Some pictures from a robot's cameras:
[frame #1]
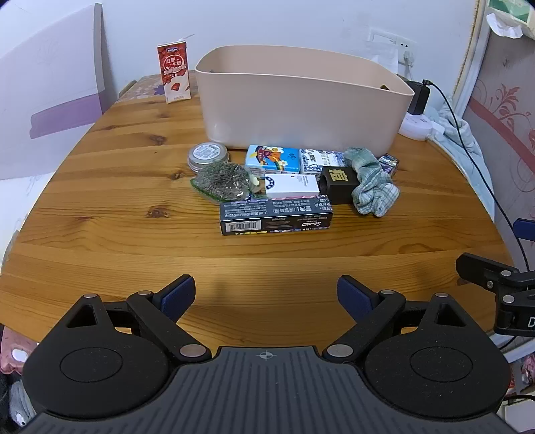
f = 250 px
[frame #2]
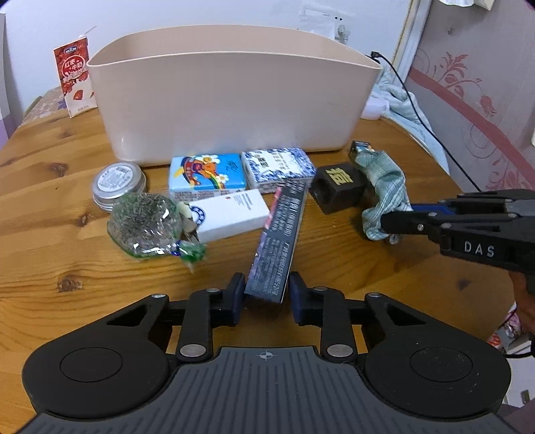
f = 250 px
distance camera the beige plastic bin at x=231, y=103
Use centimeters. 18.5 cm.
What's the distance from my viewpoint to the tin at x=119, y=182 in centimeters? 18.6 cm.
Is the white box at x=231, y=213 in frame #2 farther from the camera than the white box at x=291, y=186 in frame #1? Nope.
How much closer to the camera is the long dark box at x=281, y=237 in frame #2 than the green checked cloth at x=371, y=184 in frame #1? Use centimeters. 7.0 cm.
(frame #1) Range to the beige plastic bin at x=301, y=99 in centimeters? 25.6 cm.
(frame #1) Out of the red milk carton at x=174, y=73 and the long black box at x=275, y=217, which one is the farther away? The red milk carton.
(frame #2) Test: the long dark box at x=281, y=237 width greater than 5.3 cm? Nope.
